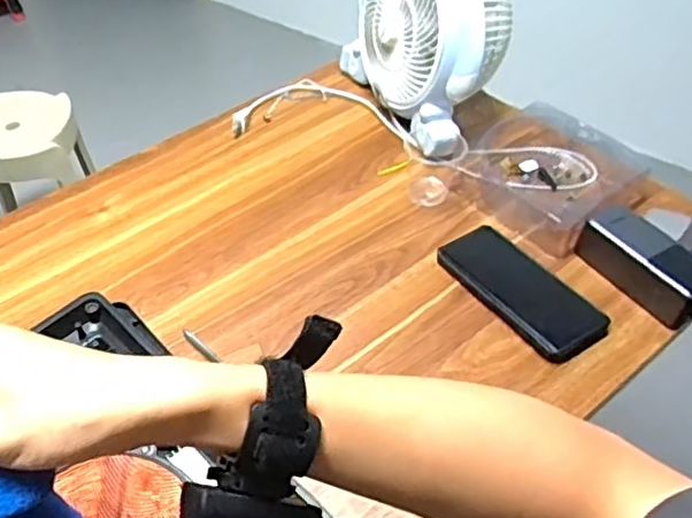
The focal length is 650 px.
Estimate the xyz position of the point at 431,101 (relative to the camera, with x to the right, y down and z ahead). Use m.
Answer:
(0.105, -0.198, 0.840)

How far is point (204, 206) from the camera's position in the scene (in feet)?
2.546

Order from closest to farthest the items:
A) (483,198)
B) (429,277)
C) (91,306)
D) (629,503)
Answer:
(629,503)
(91,306)
(429,277)
(483,198)

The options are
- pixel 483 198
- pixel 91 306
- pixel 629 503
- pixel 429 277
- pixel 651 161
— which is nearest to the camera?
pixel 629 503

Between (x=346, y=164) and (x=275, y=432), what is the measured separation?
1.905 ft

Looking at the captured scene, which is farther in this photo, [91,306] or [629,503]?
[91,306]

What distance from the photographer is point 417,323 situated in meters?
0.673

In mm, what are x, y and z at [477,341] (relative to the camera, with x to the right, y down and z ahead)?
(127, 81, 665)

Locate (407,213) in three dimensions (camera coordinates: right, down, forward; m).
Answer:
(0.071, -0.055, 0.797)

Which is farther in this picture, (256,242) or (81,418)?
(256,242)

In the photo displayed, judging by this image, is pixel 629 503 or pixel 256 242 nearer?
pixel 629 503

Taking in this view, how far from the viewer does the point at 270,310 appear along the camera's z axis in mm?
677

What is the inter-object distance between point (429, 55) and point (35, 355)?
65.9 cm

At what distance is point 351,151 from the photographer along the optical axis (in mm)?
867

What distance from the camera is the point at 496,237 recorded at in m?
0.758

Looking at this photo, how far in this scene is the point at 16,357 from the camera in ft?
0.938

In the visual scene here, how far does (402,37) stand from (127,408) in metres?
0.672

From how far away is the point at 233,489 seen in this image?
0.321m

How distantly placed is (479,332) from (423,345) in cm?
6.0

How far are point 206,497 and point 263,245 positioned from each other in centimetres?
45.3

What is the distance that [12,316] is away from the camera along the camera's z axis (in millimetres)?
637

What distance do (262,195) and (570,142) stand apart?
41.2 cm

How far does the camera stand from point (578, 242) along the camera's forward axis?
2.462 ft
